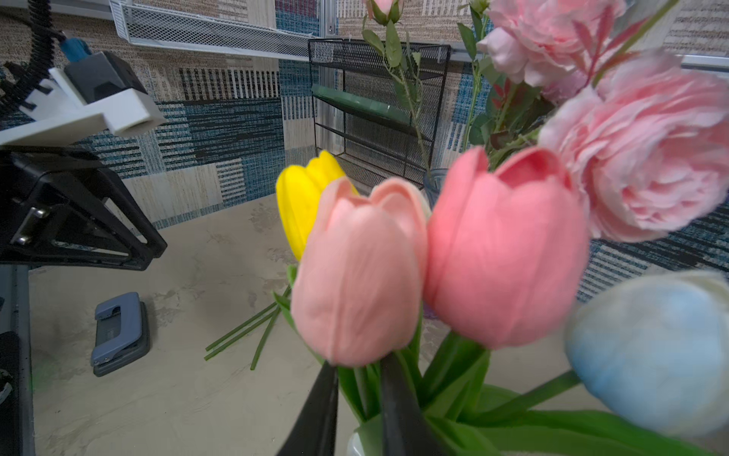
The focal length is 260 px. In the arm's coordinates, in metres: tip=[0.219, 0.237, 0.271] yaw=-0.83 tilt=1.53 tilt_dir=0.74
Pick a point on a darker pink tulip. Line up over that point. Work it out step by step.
Darker pink tulip: at (502, 253)
Going straight down, the gripper lands at: (359, 396)
Error right in the image ≈ 0.024 m
Error up in the image ≈ -0.014 m, ignoring height (the point only appears above the landing spot because of the viewpoint)
Image right, in the arm's axes = (cos(yaw), sin(yaw)) = (cos(-0.83), sin(-0.83)) = (0.675, -0.738)
Image up, in the arm's axes = (-sin(yaw), cos(yaw)) = (0.738, 0.675)
Move = error right · image right + error up · image up = 0.024 · (0.675, -0.738) + (-0.014) · (0.738, 0.675) = (0.006, -0.027) m
New position = tip + move = (0.219, 0.237) + (0.006, -0.027) = (0.225, 0.210) m
Distance to move = √(0.006² + (-0.027)²) = 0.028 m
Already lined up (within 0.02 m)? 0.028 ≥ 0.02, so no
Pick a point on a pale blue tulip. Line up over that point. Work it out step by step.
Pale blue tulip: at (650, 356)
Going straight down, the gripper lands at: (359, 396)
Error right in the image ≈ 0.071 m
Error up in the image ≈ -0.015 m, ignoring height (the point only appears above the landing spot because of the viewpoint)
Image right, in the arm's axes = (cos(yaw), sin(yaw)) = (cos(-0.83), sin(-0.83)) = (0.675, -0.738)
Image up, in the arm's axes = (-sin(yaw), cos(yaw)) = (0.738, 0.675)
Move = error right · image right + error up · image up = 0.071 · (0.675, -0.738) + (-0.015) · (0.738, 0.675) = (0.037, -0.063) m
New position = tip + move = (0.219, 0.237) + (0.037, -0.063) = (0.256, 0.174) m
Distance to move = √(0.037² + (-0.063)²) = 0.073 m
Already lined up (within 0.02 m)? 0.073 ≥ 0.02, so no
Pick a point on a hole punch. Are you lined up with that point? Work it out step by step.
Hole punch: at (118, 335)
Going straight down, the gripper lands at: (359, 396)
Error right in the image ≈ -0.327 m
Error up in the image ≈ 0.184 m
Image right, in the arm's axes = (cos(yaw), sin(yaw)) = (cos(-0.83), sin(-0.83)) = (0.675, -0.738)
Image up, in the arm's axes = (-sin(yaw), cos(yaw)) = (0.738, 0.675)
Move = error right · image right + error up · image up = -0.327 · (0.675, -0.738) + 0.184 · (0.738, 0.675) = (-0.085, 0.366) m
New position = tip + move = (0.219, 0.237) + (-0.085, 0.366) = (0.134, 0.603) m
Distance to move = √((-0.085)² + 0.366²) = 0.376 m
Lined up (within 0.02 m)? 0.376 ≥ 0.02, so no
